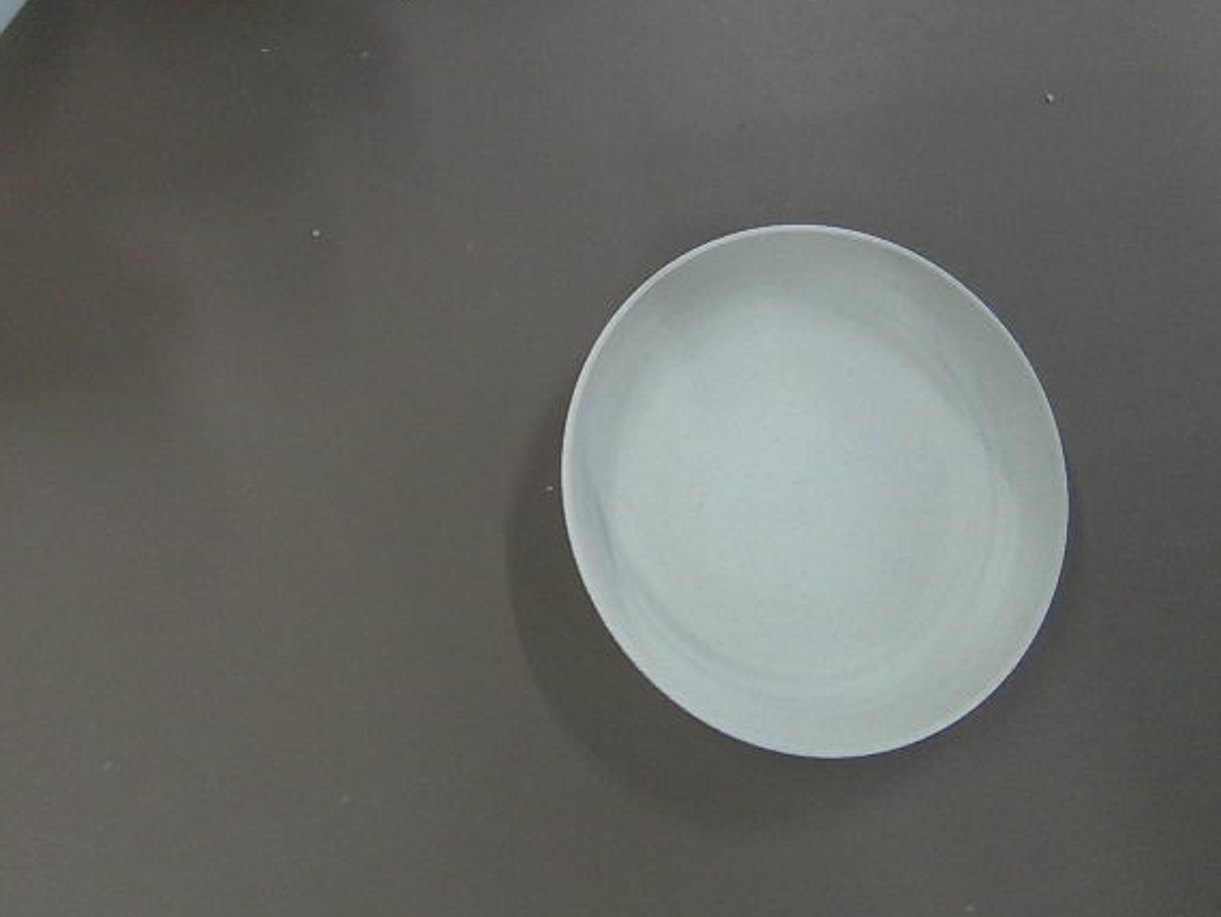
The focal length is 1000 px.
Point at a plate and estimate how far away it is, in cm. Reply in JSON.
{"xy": [815, 476], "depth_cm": 39.4}
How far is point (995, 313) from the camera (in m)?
0.421
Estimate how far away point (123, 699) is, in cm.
34.7
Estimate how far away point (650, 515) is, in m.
0.381
